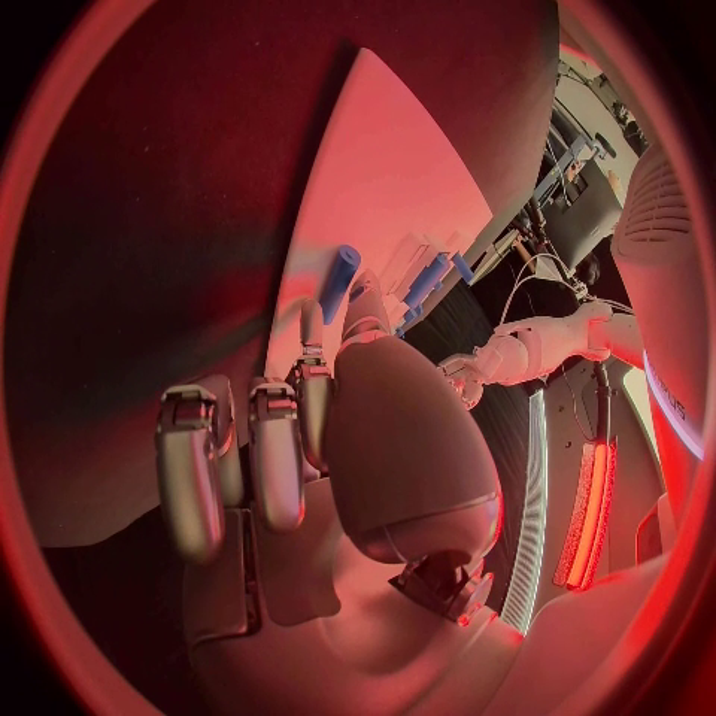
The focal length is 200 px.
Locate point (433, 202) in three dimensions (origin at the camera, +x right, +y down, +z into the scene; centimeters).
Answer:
(6.4, -9.9, 13.4)

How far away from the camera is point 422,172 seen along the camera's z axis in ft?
0.330

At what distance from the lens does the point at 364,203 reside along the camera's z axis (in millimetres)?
95

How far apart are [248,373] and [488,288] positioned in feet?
9.788

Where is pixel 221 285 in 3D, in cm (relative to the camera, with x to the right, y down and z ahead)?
(-6.1, -2.7, 8.0)

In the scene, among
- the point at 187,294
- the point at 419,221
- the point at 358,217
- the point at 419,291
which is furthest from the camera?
the point at 419,291

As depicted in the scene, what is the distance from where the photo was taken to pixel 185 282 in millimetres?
64

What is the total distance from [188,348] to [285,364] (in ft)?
0.318

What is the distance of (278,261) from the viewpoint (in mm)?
95

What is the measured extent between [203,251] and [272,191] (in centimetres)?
3.3

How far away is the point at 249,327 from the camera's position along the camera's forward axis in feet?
0.383

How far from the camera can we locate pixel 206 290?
0.245ft

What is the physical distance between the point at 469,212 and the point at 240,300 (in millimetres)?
256

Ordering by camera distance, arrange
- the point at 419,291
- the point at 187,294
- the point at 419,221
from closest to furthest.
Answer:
the point at 187,294, the point at 419,221, the point at 419,291

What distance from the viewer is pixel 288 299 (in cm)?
11.4

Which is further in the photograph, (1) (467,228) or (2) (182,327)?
(1) (467,228)

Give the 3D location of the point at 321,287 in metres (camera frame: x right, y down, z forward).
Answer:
(-0.020, -0.037, 0.128)

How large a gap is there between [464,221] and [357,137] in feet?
0.706

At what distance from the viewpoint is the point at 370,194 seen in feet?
0.302

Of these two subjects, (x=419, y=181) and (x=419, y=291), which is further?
(x=419, y=291)

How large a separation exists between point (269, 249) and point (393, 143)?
0.072 meters

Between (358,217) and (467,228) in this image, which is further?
(467,228)

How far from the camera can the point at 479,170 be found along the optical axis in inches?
5.44
